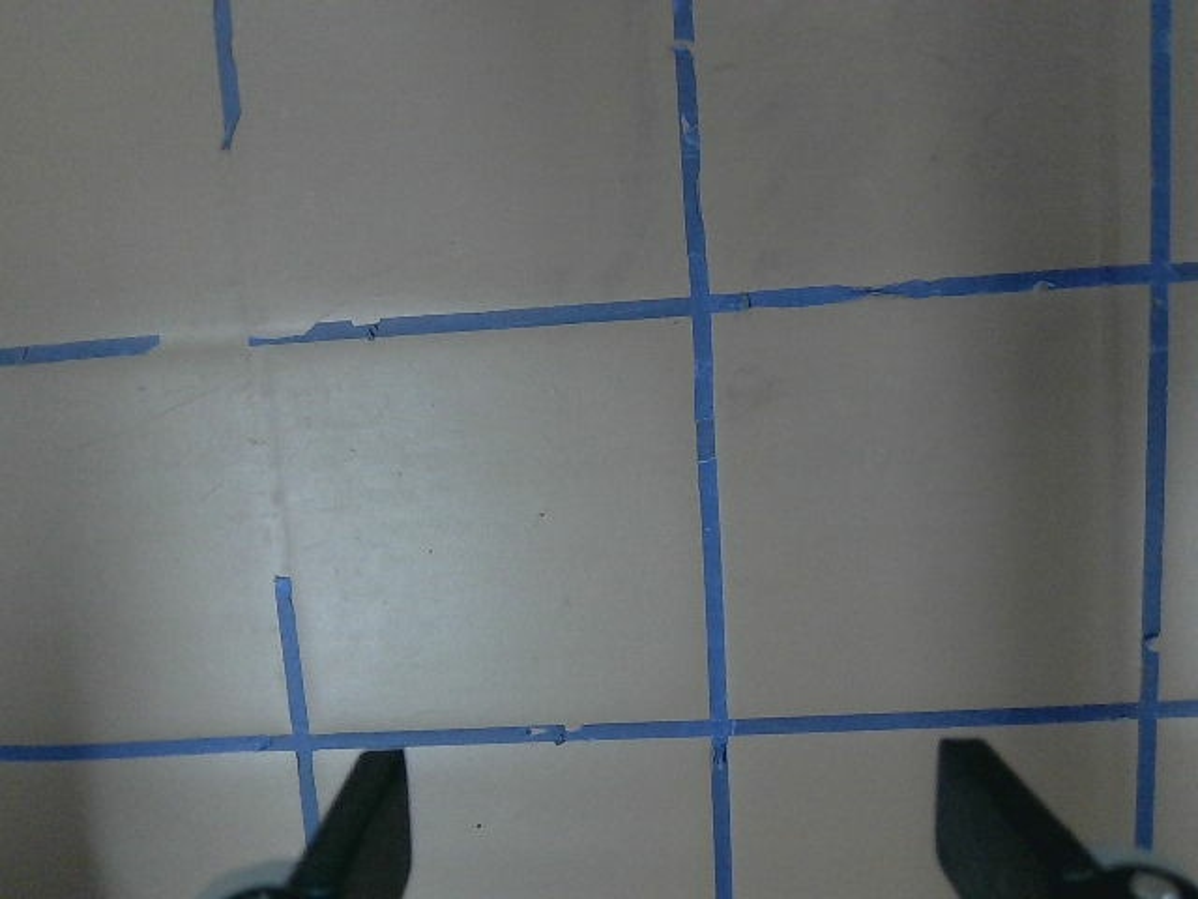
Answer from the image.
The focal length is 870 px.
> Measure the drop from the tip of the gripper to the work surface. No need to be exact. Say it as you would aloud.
Thirty-three centimetres.
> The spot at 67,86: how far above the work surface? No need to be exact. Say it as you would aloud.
Zero centimetres.
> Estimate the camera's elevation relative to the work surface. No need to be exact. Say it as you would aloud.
Forty-eight centimetres.
